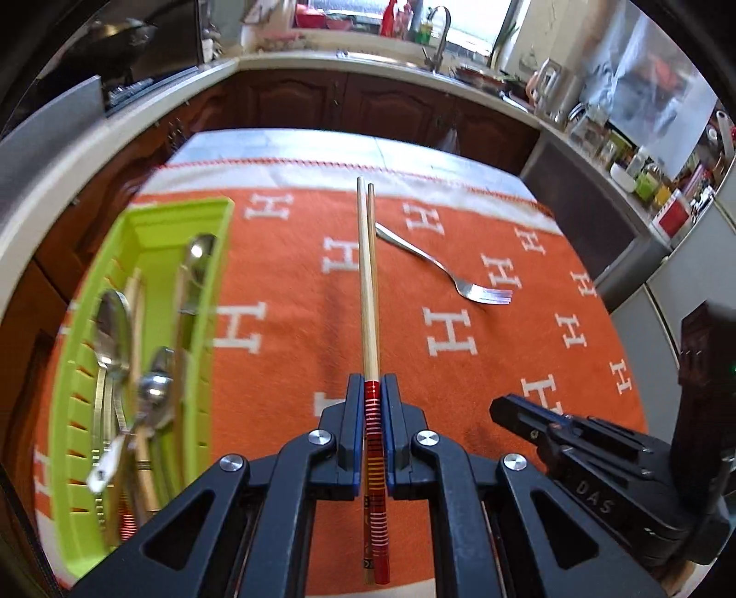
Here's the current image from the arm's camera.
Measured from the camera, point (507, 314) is 25.8 cm away.
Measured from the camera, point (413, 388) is 19.8 cm away.
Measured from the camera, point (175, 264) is 21.2 cm away.
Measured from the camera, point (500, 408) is 15.8 cm away.
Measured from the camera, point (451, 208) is 34.4 cm away.
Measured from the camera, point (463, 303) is 25.4 cm away.
